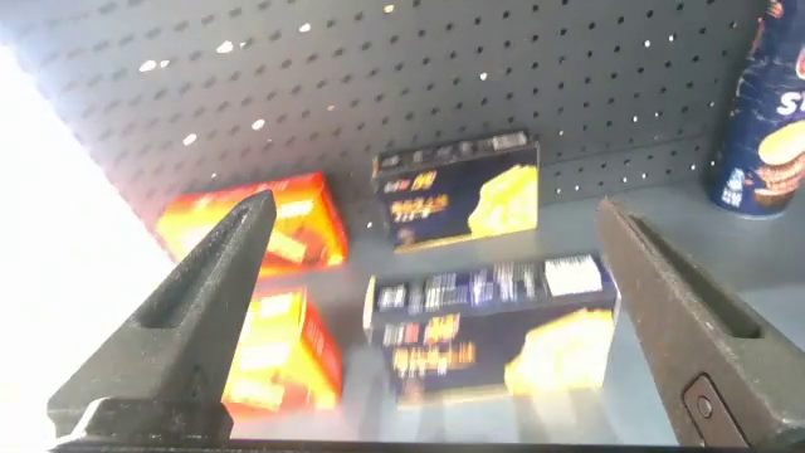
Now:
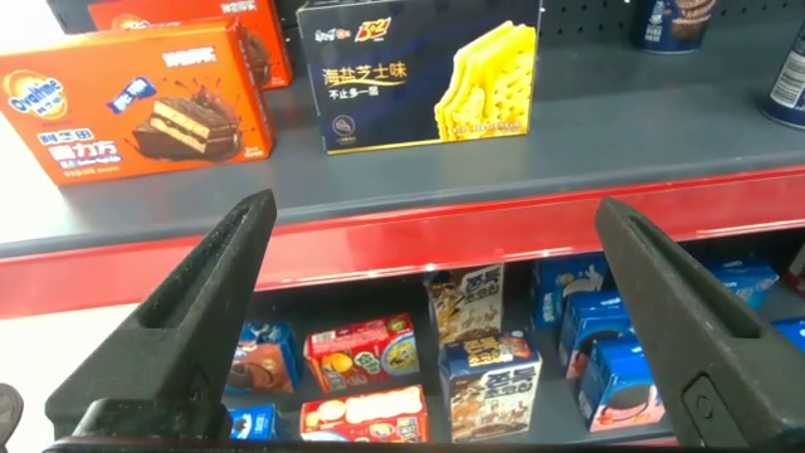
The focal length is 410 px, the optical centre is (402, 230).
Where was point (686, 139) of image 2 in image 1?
hidden
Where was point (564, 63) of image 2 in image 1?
hidden
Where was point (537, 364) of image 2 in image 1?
out of view
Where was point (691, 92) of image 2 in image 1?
[782, 296]
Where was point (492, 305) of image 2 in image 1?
hidden
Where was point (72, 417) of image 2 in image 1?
on the gripper
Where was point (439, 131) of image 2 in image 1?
[508, 382]
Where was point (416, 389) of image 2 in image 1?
out of view
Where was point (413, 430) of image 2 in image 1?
out of view
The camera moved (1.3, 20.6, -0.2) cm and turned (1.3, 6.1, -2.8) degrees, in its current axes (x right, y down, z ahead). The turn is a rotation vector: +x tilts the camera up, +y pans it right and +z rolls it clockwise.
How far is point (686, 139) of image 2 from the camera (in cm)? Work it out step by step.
In image 1: hidden, so can't triangulate
Depth by eye: about 30.7 cm
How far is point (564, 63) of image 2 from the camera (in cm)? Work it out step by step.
In image 1: hidden, so can't triangulate
Depth by eye: about 45.5 cm
